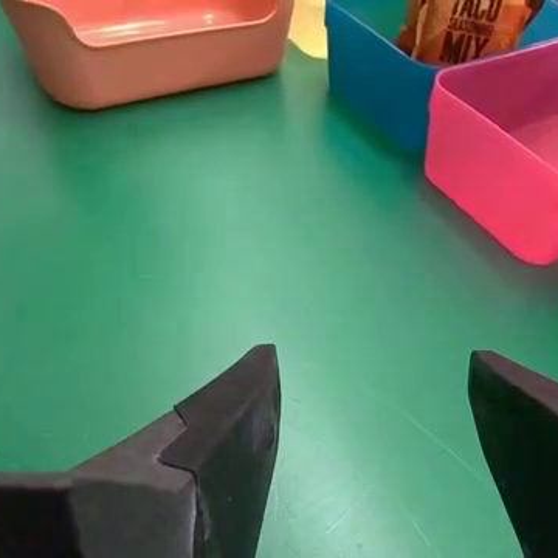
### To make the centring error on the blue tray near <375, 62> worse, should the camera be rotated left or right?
Left

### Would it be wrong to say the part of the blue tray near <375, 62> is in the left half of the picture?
Yes

